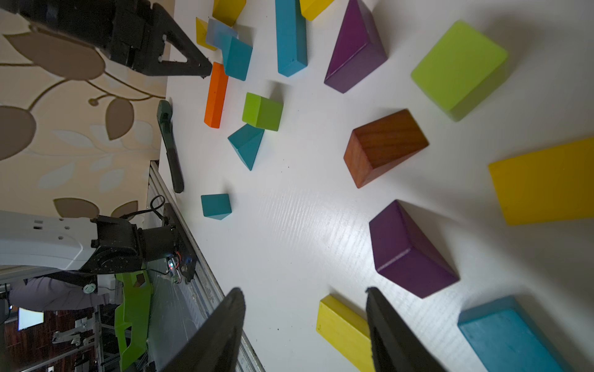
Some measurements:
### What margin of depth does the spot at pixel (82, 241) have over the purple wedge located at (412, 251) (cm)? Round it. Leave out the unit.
23

